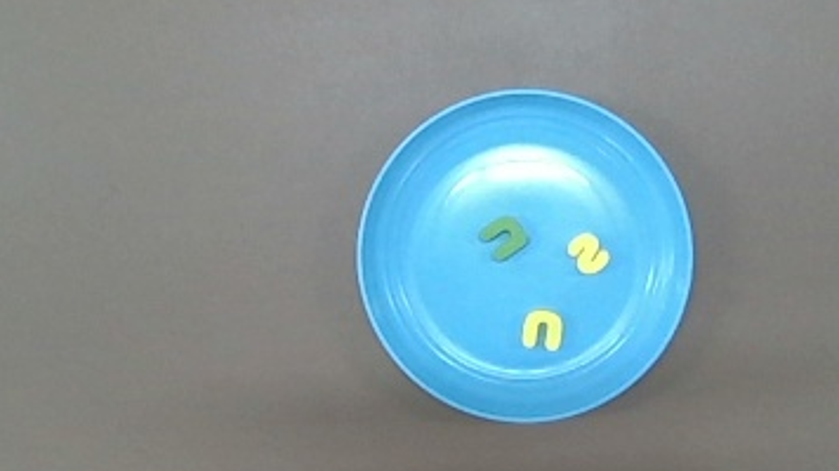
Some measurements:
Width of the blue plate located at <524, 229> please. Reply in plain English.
Measured across, the blue plate located at <524, 229> comes to 19.7 centimetres.
